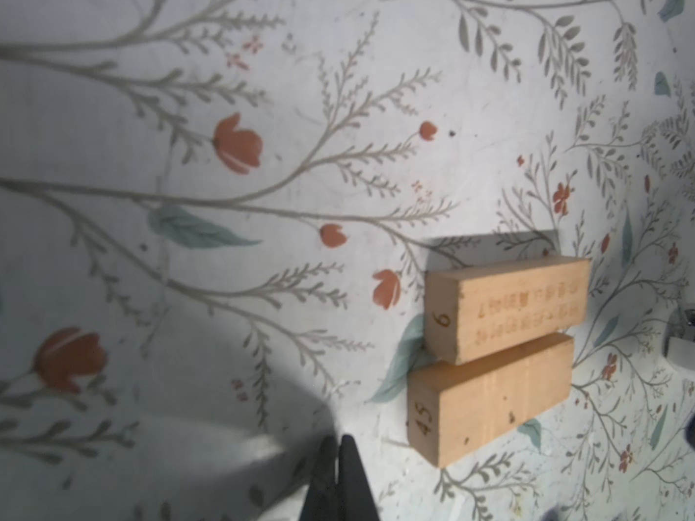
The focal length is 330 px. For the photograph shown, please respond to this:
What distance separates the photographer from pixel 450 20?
0.104 m

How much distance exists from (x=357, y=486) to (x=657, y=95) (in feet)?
0.770

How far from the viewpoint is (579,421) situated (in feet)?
0.584

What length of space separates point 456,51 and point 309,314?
0.089m

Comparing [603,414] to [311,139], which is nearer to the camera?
[311,139]

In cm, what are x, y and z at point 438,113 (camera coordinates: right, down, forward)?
(2.8, -4.3, 10.5)

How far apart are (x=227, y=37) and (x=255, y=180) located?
2.9 centimetres

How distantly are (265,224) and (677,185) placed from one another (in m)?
0.259

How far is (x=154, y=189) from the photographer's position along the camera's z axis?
68 millimetres

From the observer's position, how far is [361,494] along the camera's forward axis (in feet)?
0.232

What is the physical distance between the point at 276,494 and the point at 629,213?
0.210m

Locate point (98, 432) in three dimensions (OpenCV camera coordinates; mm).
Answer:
(-52, 34, 67)

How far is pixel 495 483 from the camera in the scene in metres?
0.144

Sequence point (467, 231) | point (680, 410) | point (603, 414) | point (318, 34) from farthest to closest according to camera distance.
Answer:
point (680, 410) > point (603, 414) > point (467, 231) > point (318, 34)

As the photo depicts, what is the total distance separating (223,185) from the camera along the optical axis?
75 millimetres

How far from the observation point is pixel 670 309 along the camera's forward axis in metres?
0.227

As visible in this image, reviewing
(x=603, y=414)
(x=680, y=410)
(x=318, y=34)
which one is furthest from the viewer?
(x=680, y=410)

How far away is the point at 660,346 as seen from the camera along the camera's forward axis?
225 mm

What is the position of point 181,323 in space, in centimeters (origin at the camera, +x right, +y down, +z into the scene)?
(-3.7, 1.3, 7.3)

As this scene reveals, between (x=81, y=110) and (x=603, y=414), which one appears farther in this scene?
(x=603, y=414)

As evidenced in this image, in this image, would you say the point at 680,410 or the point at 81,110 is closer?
the point at 81,110

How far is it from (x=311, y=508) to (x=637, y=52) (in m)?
0.228

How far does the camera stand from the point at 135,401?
0.228 feet
